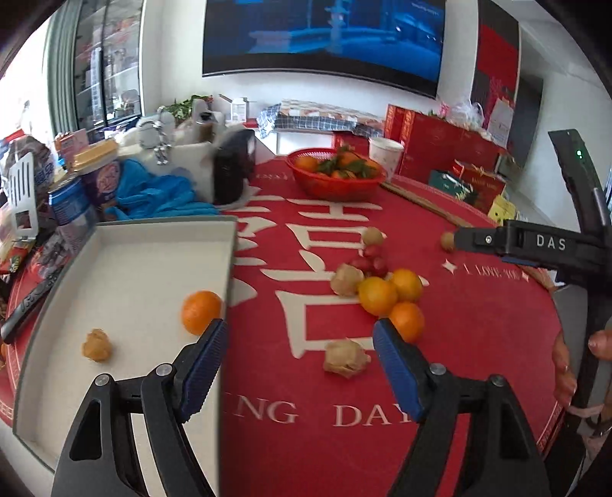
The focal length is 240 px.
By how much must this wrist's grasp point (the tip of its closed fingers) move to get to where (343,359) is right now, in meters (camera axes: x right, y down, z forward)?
(0.030, 0.034, 0.022)

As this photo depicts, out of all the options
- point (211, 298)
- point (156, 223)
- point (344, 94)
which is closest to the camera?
point (211, 298)

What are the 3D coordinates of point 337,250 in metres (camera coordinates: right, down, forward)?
(0.045, -0.013, 0.276)

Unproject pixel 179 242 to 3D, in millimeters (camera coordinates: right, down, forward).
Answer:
(-146, -22, 258)

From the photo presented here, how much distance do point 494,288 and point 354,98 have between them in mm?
1846

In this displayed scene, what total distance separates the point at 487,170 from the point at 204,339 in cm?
197.9

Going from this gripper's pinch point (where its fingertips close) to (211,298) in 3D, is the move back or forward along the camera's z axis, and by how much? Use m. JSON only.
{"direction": "forward", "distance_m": 0.038}

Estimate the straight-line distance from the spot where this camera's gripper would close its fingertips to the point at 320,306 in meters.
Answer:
0.086

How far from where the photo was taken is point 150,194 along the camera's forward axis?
259 mm

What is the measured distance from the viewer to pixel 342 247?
0.280m

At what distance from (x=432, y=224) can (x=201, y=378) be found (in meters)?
0.389

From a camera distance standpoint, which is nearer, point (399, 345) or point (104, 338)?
point (399, 345)

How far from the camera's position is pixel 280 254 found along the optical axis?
26.3cm

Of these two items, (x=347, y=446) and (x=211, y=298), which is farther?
(x=211, y=298)

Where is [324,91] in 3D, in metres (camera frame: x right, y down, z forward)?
(0.194, -1.327, 1.477)

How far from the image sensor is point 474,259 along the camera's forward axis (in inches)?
11.22

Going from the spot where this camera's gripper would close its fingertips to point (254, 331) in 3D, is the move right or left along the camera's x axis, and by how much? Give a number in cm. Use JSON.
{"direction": "left", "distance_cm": 3.8}

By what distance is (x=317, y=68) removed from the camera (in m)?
1.301

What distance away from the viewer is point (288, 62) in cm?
127.0

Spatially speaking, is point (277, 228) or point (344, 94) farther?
point (344, 94)

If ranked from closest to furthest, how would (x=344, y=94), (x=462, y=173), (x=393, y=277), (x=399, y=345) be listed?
(x=399, y=345)
(x=393, y=277)
(x=462, y=173)
(x=344, y=94)

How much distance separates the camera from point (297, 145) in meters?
1.530

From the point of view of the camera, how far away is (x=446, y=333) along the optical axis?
0.634 feet

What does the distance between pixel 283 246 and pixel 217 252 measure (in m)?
0.077

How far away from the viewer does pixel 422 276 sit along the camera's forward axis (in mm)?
251

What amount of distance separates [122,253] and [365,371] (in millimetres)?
303

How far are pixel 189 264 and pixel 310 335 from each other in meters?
0.149
